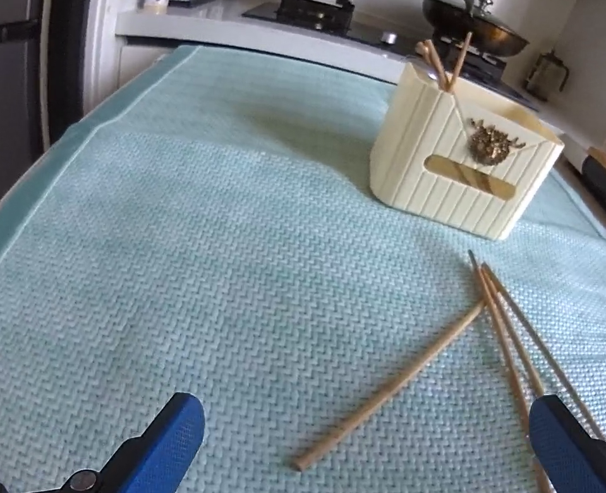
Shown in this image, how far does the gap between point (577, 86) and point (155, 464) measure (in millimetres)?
1402

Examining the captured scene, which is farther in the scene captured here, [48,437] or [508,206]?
[508,206]

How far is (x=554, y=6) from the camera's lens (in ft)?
3.275

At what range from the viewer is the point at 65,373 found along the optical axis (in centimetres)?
17.6

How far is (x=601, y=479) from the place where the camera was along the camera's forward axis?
5.2cm

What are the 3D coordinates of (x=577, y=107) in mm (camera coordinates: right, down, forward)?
(847, -478, 964)

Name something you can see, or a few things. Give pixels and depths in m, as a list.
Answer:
- cream holder (462, 171): 0.334 m
- blue mat (178, 247): 0.268 m

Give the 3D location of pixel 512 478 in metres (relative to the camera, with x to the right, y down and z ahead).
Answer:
(0.119, 0.134, 0.173)

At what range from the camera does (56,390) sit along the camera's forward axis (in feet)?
0.547

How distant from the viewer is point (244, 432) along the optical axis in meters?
0.178

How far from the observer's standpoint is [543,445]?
8.1 cm

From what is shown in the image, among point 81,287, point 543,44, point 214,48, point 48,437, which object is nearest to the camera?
point 48,437

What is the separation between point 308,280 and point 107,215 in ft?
0.543

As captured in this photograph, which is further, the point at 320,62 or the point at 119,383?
the point at 320,62

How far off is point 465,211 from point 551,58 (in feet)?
3.728

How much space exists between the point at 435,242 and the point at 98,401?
0.295 metres

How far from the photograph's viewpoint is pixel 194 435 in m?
0.101

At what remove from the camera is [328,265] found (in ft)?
0.942
